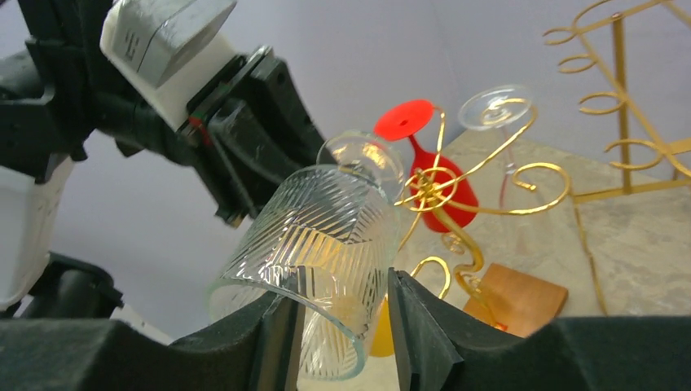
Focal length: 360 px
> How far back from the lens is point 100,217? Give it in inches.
25.0 inches.
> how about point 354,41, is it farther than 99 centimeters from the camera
No.
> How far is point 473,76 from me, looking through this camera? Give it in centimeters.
81.5 centimeters.
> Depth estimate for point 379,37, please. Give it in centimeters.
74.5 centimeters.
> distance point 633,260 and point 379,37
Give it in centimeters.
60.7 centimeters.
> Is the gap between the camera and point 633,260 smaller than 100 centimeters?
Yes.
